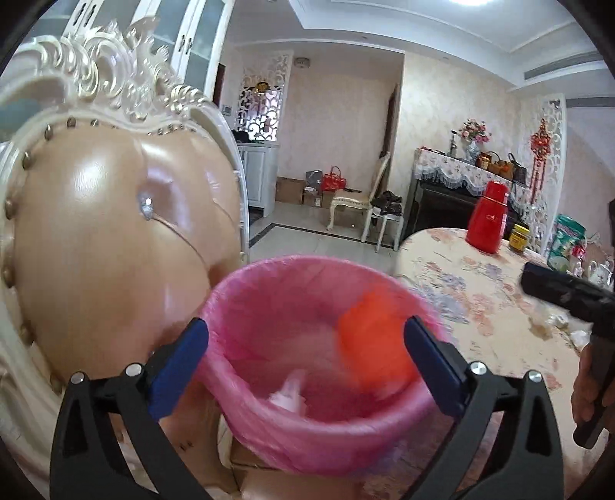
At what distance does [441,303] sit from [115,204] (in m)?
0.416

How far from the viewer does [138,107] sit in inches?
6.74

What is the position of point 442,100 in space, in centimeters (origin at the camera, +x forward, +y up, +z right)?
(205.3, 182.5, 162.6)

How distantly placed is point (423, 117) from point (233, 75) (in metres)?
2.619

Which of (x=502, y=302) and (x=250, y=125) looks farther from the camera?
(x=250, y=125)

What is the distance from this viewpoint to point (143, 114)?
183mm

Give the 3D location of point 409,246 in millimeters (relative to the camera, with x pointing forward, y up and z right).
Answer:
(551, 18, 256)

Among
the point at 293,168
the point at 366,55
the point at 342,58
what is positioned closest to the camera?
the point at 366,55

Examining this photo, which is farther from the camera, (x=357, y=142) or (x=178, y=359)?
(x=357, y=142)

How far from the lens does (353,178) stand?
12.785 ft

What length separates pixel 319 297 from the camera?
325mm

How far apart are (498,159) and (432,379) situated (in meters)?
3.278

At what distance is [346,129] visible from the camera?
360.1cm

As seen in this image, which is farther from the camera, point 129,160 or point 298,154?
point 298,154

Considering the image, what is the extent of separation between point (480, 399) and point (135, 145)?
0.254m

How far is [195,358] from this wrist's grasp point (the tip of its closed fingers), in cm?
6.5

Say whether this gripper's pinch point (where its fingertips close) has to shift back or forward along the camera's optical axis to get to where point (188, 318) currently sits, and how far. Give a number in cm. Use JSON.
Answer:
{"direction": "forward", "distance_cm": 4.5}

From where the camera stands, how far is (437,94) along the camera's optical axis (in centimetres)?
203.8

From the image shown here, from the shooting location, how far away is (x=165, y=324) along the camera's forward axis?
0.151 m

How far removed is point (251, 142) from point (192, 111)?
114.27 inches

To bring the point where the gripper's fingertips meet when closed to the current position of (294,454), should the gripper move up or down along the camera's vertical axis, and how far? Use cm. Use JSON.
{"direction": "down", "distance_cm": 9.4}

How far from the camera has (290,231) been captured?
282.2 cm

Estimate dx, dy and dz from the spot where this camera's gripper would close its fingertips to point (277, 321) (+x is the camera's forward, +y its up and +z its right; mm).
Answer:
(180, -57, -39)

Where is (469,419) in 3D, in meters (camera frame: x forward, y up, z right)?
(0.042, -0.047, 0.046)

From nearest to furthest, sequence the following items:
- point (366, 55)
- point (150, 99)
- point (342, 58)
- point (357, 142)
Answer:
point (150, 99), point (366, 55), point (342, 58), point (357, 142)

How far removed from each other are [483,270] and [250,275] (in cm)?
55.2

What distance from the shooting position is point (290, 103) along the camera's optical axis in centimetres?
362.2
